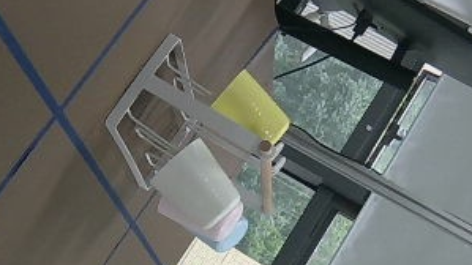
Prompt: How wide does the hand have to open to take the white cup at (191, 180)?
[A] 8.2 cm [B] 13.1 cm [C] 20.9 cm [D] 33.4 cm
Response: A

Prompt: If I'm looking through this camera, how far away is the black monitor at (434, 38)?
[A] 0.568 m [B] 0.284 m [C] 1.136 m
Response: C

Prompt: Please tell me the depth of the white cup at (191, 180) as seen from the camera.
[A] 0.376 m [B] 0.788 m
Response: B

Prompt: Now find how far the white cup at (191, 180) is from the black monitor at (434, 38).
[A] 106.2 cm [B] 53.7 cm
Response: B

